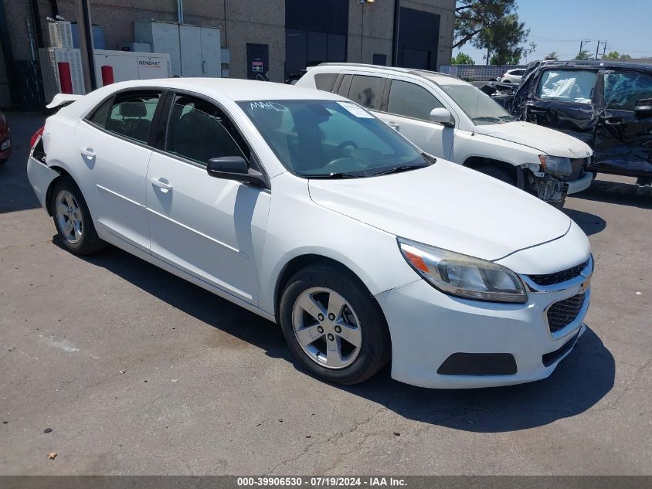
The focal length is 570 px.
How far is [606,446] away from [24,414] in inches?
121

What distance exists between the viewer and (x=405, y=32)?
2711 cm

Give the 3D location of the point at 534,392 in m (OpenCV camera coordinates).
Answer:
(1.25, 0.89, 3.41)

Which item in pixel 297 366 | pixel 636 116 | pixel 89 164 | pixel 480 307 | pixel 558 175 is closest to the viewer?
pixel 480 307

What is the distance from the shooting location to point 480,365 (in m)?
3.02

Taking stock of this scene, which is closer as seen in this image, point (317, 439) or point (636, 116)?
point (317, 439)

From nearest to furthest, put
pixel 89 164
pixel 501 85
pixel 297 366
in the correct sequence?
1. pixel 297 366
2. pixel 89 164
3. pixel 501 85

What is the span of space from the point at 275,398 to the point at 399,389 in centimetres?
74

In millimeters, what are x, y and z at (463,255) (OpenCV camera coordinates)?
(715, 57, 2977)

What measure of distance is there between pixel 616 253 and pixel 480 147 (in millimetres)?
1926

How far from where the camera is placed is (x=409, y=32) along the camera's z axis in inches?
1078

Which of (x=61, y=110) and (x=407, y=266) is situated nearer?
(x=407, y=266)

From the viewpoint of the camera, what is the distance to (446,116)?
270 inches

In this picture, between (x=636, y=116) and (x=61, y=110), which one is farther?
(x=636, y=116)

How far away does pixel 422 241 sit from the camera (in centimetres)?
303

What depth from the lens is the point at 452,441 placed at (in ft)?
9.71

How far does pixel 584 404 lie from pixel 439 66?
94.2ft

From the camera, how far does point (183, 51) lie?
15732mm

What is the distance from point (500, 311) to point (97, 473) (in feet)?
6.86

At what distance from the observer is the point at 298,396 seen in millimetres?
3289

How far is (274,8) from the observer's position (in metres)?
19.8

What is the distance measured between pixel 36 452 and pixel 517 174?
18.7 feet

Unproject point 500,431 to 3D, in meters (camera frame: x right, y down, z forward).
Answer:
(0.94, 1.00, 3.05)
